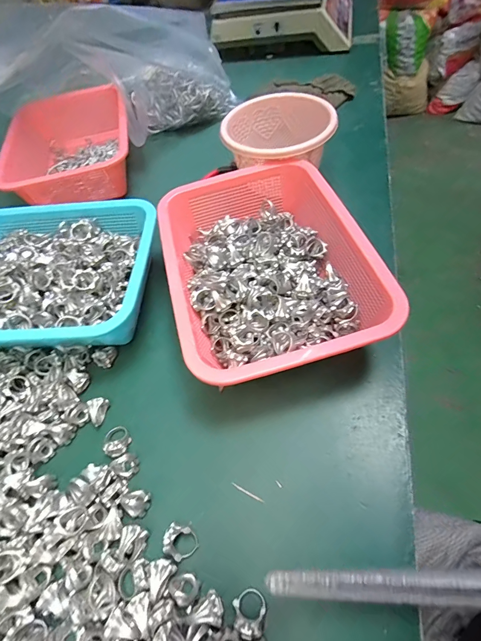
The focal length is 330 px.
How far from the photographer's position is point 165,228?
0.360 metres

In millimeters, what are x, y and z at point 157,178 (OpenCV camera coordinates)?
(-144, -248, 570)

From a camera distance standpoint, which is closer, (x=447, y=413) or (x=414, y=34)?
(x=447, y=413)

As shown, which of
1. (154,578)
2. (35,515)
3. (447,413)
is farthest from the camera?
(447,413)

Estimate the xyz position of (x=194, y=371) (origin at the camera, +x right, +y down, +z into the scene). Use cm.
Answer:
(-3.7, 4.1, 26.1)

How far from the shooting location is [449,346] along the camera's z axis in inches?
44.72

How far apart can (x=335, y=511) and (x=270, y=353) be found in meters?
0.137

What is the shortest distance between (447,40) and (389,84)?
0.280 metres

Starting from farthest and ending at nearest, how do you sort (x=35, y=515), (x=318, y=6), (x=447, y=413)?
(x=447, y=413) > (x=318, y=6) > (x=35, y=515)

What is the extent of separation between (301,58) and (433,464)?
109.2cm

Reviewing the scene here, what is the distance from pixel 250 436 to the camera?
29.5 centimetres

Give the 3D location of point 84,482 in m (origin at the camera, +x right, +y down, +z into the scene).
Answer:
(-0.131, 0.137, 0.275)

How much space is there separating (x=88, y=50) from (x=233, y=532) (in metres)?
0.686

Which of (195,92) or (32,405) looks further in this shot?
(195,92)

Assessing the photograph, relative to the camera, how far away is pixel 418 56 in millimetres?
1651

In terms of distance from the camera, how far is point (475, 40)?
1.540 meters

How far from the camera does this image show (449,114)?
1959 millimetres

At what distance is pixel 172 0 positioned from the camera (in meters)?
1.043

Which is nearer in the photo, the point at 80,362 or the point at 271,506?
the point at 271,506

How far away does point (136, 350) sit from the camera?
1.200ft

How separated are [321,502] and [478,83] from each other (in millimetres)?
2347

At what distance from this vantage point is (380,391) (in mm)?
310
